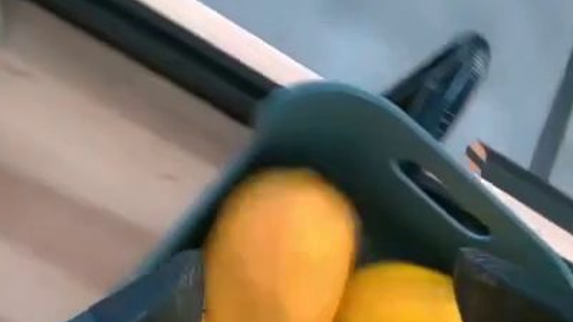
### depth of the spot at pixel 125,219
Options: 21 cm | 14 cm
21 cm

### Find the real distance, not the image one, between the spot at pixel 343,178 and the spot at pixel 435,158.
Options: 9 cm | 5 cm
5 cm

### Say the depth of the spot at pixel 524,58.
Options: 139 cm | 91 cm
139 cm

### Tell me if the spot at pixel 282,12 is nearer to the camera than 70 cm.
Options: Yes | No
No

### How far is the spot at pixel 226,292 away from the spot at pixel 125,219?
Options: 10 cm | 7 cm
7 cm

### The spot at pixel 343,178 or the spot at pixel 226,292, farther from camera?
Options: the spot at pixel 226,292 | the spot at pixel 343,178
the spot at pixel 343,178

